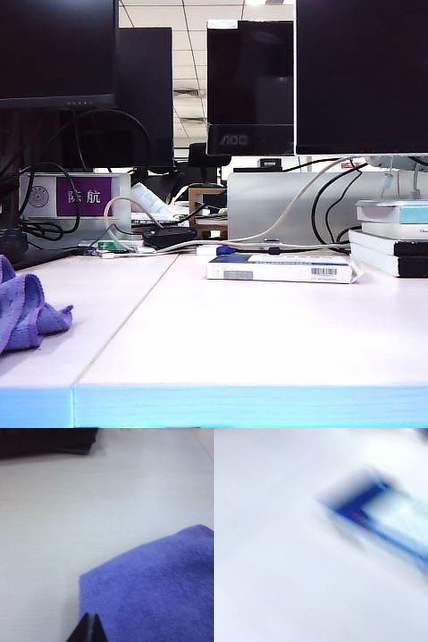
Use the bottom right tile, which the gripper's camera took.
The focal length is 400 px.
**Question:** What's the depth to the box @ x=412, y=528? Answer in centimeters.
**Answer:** 40.1 centimeters.

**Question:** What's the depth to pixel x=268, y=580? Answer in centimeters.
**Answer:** 39.2 centimeters.

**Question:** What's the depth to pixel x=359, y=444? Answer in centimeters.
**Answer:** 57.1 centimeters.

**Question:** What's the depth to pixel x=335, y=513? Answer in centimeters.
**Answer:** 42.7 centimeters.

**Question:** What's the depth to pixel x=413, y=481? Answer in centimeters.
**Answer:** 49.9 centimeters.

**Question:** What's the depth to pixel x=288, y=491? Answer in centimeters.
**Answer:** 49.4 centimeters.

